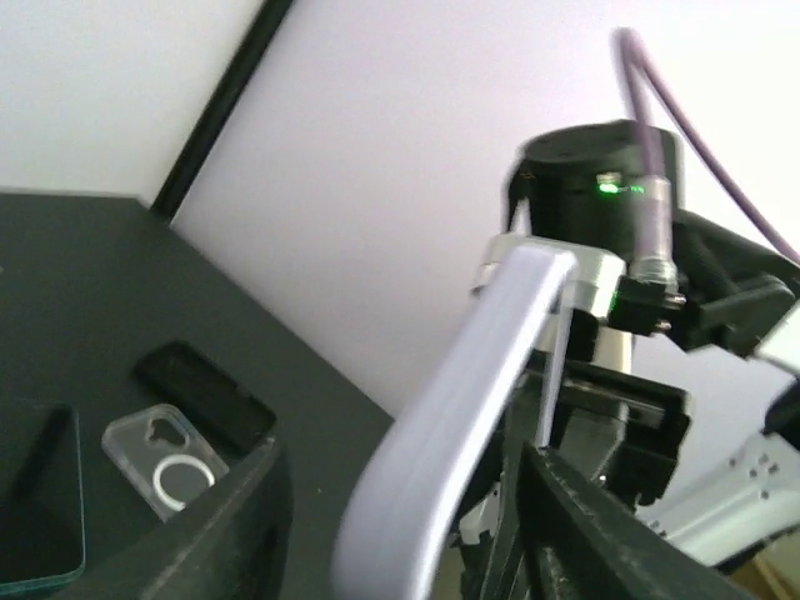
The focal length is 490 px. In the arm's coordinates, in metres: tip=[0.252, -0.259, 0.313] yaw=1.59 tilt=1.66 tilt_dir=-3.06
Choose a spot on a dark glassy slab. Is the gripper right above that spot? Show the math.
Dark glassy slab: at (39, 514)
Spot straight below the gripper: below the image
Gap right in the image: about -0.101 m
Gap up in the image: about 0.183 m
Image right, in the arm's axes = (cos(yaw), sin(yaw)) = (cos(1.59), sin(1.59)) = (-0.019, 1.000)
Image up, in the arm's axes = (-sin(yaw), cos(yaw)) = (-1.000, -0.019)
Move = gap right * image right + gap up * image up = -0.101 * (-0.019, 1.000) + 0.183 * (-1.000, -0.019) = (-0.181, -0.104) m
New position = tip + move = (0.252, -0.259) + (-0.181, -0.104) = (0.071, -0.363) m
Distance to move = sqrt((-0.181)^2 + (-0.104)^2) = 0.209 m
Lined up (within 0.02 m)? 0.209 >= 0.02, so no
